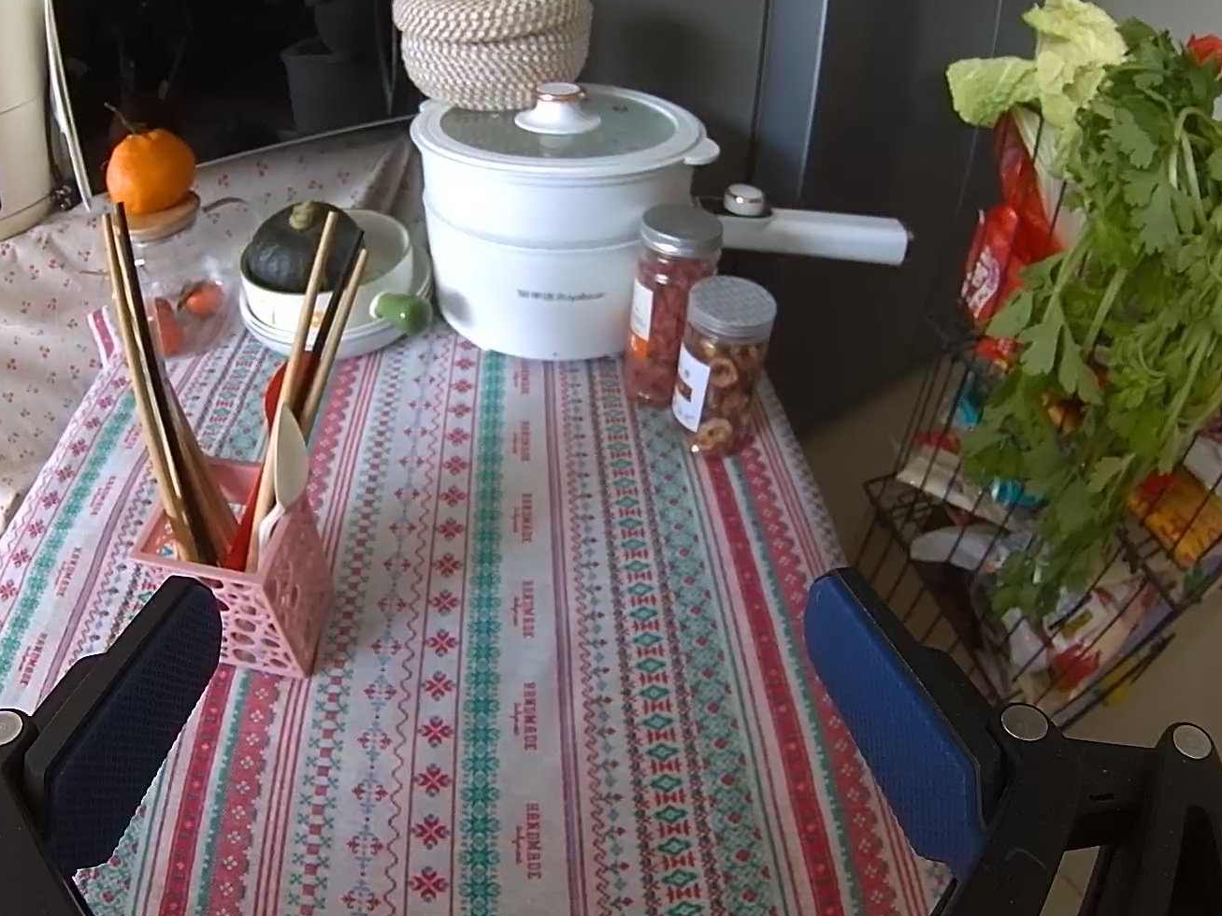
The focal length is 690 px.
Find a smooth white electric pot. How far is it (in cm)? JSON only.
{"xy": [539, 200], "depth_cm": 48.0}
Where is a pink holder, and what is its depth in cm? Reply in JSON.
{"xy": [273, 609], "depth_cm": 30.8}
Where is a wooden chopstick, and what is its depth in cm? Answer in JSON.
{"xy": [336, 339], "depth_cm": 32.8}
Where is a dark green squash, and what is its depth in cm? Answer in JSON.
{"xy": [283, 246], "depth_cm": 55.0}
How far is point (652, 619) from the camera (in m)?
0.387
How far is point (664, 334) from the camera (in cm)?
49.9
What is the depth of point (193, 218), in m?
0.559
